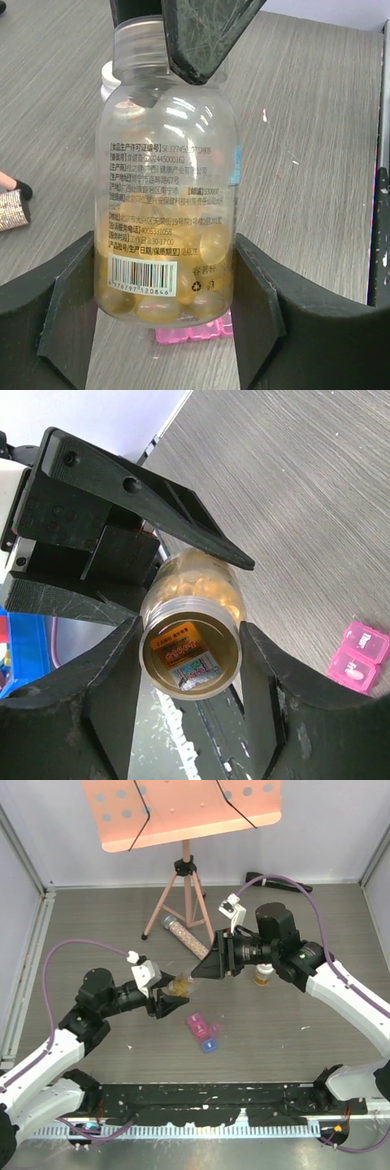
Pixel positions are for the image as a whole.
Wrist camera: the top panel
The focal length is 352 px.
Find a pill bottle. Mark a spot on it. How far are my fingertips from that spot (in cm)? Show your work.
Where the fingertips would meet: pixel (161, 239), depth ≈ 14.9 cm
Pill bottle: pixel (166, 203), depth ≈ 10.3 cm
Ahead = object depth - fingertip depth = 10.3 - 14.9 = -4.6 cm
Right of the fingertips ≈ 0.2 cm
Down from the fingertips ≈ -1.6 cm
Distance = √(ahead² + right² + down²) = √((-4.6)² + 0.2² + (-1.6)²) = 4.9 cm
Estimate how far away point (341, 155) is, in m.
0.452
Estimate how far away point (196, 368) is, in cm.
30.9
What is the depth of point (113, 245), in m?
0.109
